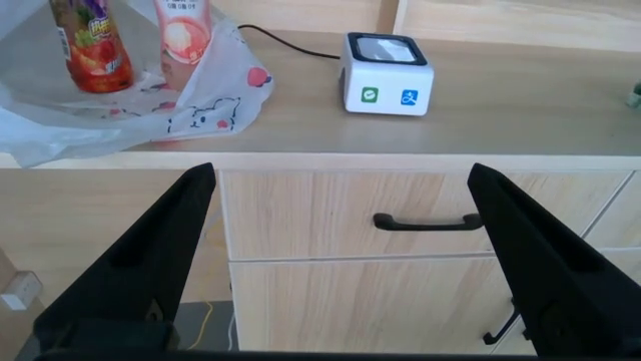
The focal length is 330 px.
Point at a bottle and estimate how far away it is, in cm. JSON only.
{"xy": [187, 48], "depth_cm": 36.6}
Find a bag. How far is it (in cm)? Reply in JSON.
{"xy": [65, 131], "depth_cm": 21.3}
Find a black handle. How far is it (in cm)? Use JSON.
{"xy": [386, 224], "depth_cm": 36.4}
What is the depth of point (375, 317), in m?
0.499
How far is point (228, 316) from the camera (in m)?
1.141
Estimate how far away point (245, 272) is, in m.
0.410
